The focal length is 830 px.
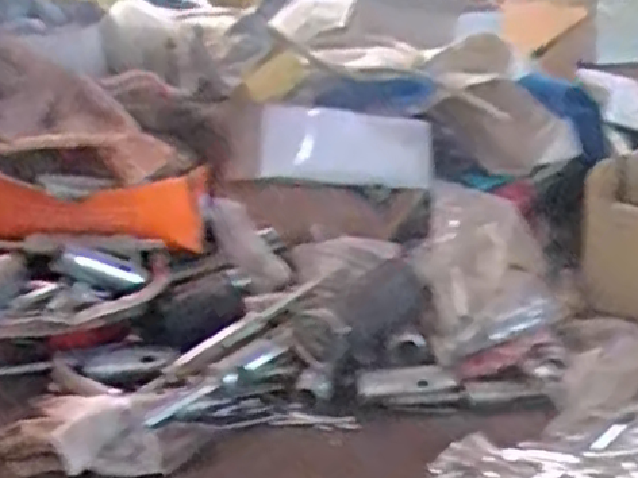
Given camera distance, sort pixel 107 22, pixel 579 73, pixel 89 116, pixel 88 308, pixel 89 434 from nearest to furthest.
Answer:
pixel 89 434 < pixel 88 308 < pixel 89 116 < pixel 107 22 < pixel 579 73

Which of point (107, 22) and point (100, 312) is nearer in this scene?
point (100, 312)

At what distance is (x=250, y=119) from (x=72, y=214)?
19.0 centimetres

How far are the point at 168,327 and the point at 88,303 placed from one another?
0.061m

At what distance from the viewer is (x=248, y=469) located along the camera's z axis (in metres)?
0.510

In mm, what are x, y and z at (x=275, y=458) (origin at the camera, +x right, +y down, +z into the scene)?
(-28, 139, 522)

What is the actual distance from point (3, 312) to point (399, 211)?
33.8 cm

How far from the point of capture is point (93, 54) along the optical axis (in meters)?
0.779

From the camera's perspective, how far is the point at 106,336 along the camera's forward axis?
607 millimetres

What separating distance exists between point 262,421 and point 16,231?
0.796 feet

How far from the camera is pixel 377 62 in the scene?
75.3 cm

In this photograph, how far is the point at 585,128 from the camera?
31.41 inches

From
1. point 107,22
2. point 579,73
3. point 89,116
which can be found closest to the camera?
point 89,116

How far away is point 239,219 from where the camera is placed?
70.8 centimetres

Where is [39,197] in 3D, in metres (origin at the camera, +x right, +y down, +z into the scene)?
(-0.208, -0.031, 0.608)

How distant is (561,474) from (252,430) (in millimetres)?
201

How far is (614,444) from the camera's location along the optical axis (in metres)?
0.504

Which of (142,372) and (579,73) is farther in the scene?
(579,73)

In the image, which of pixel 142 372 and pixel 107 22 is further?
pixel 107 22

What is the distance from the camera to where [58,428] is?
1.543 ft

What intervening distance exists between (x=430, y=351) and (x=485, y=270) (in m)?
0.078

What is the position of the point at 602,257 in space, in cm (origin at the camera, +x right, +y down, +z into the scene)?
(24.3, 1.6, 72.3)

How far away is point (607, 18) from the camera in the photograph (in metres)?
1.105
